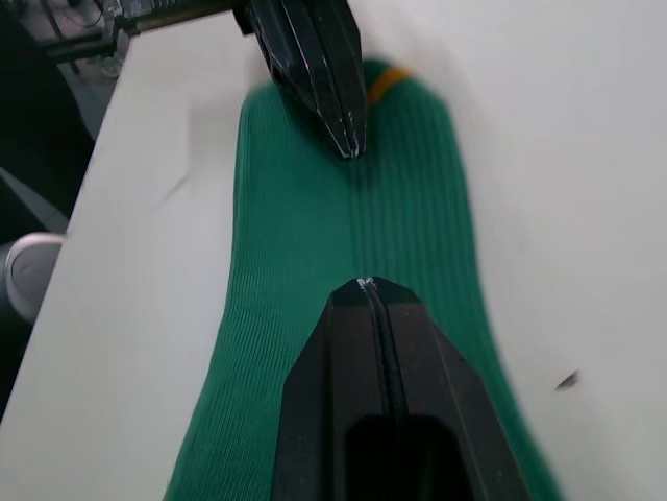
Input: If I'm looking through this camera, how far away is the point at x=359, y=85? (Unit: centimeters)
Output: 13.9 centimeters
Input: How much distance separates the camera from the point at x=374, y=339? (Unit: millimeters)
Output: 68 millimeters
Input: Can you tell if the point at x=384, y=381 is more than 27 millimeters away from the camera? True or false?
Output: True
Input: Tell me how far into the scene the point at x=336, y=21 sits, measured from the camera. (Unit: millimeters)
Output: 141 millimeters
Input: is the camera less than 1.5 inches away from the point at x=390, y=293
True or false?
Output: False
